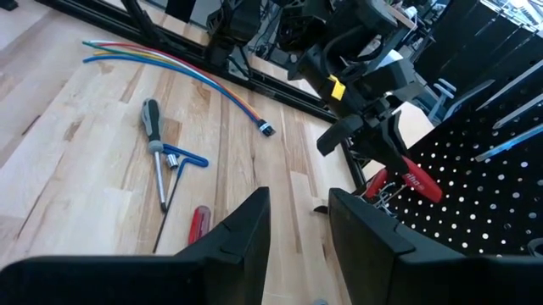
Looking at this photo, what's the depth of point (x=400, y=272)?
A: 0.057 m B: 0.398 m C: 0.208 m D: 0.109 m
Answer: A
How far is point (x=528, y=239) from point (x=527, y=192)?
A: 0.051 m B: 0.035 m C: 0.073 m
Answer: A
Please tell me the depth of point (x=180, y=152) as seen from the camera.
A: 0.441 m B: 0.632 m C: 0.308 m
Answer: A
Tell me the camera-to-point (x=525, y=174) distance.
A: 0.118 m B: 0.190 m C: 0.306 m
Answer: C
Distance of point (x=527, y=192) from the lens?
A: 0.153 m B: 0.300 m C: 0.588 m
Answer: B
